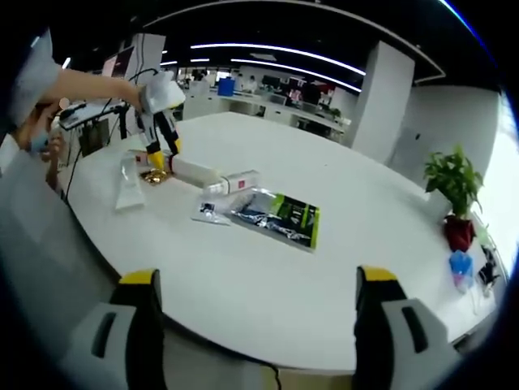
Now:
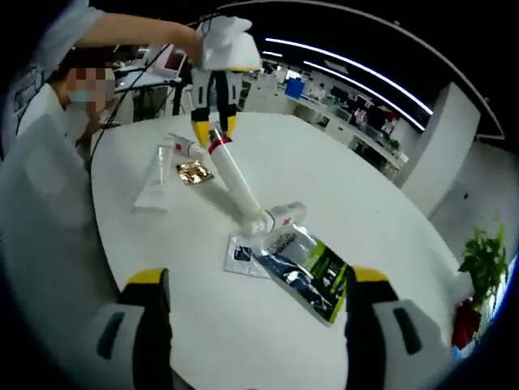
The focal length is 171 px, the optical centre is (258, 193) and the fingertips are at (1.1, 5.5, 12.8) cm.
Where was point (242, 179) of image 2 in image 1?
[196, 164]
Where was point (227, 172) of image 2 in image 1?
[182, 165]
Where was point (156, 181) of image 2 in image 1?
[129, 185]
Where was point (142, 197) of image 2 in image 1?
[120, 201]
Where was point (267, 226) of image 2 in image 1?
[224, 187]
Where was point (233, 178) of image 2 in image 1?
[188, 166]
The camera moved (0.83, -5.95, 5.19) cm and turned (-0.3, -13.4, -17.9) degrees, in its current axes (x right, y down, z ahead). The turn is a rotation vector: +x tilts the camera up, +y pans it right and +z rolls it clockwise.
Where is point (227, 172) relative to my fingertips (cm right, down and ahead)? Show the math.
Match in image 1: (182, 165)
Lens distortion: too large to triangulate
Estimated depth: about 25.6 cm
Right of the camera = (x - centre x) * depth / focal length = (227 - 258) * 25.6 / 171 = -4.6 cm
Down from the camera = (y - centre y) * depth / focal length = (172 - 193) * 25.6 / 171 = -3.1 cm
From the fingertips = (right, down, depth) - fingertips = (-4.6, -3.1, 25.6) - (1.1, 5.5, 12.8) = (-5.7, -8.6, 12.8) cm
Between the fingers? no
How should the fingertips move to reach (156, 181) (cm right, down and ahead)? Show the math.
Match in image 1: (129, 185)
Lens distortion: too large to triangulate
Estimated depth: about 24.2 cm
Right of the camera: about -16.4 cm
Down from the camera: about -2.0 cm
From the fingertips = (right, down, depth) - fingertips = (-16.4, -2.0, 24.2) - (1.1, 5.5, 12.8) = (-17.5, -7.5, 11.4) cm
Between the fingers? no
